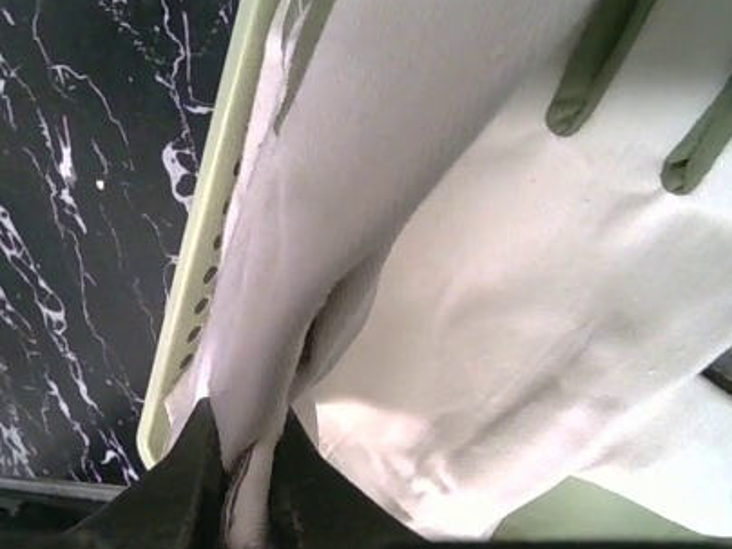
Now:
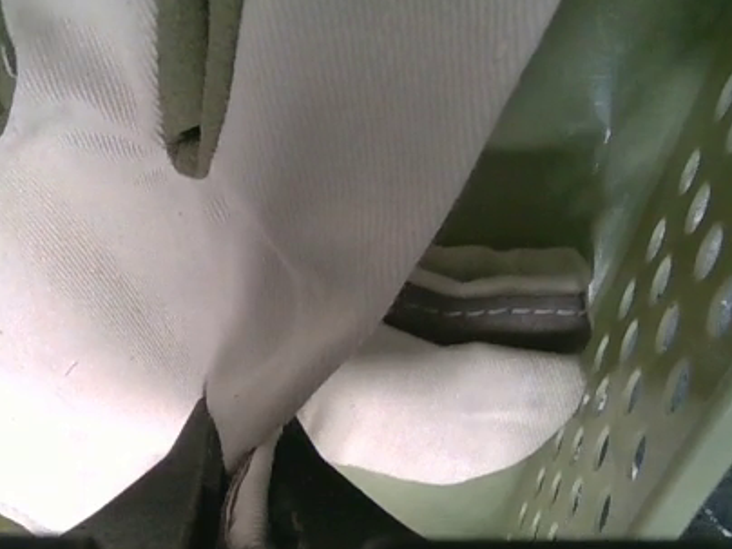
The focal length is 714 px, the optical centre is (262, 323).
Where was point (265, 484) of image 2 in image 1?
on the gripper
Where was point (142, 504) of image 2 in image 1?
on the gripper
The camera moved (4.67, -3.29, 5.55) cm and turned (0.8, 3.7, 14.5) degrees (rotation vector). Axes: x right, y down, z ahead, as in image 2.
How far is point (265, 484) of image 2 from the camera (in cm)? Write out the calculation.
Match in image 1: it moves with the camera, so can't triangulate
Estimated depth ≈ 9.9 cm
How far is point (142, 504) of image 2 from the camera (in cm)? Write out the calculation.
Match in image 1: it moves with the camera, so can't triangulate
Estimated depth ≈ 8.9 cm
